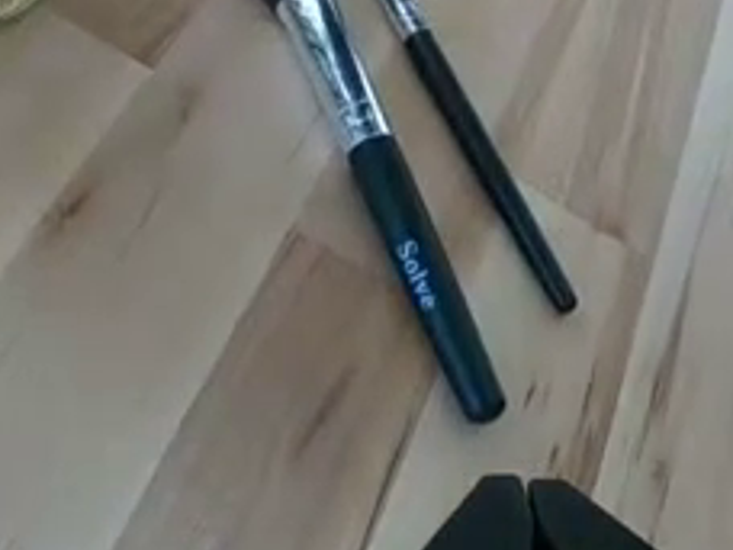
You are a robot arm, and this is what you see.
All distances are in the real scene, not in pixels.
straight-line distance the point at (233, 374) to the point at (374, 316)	0.037 m.
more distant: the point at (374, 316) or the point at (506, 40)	The point at (506, 40).
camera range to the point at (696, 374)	0.260 m.
